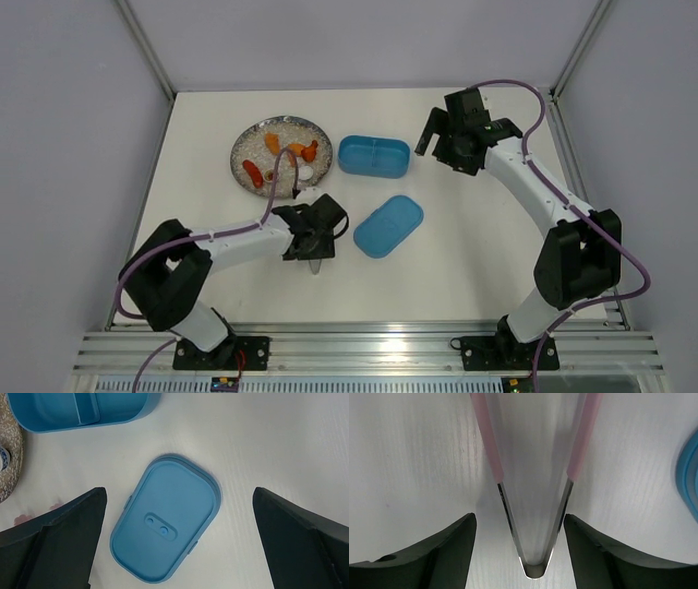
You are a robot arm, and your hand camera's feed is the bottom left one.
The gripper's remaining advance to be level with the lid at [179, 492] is 90 millimeters.
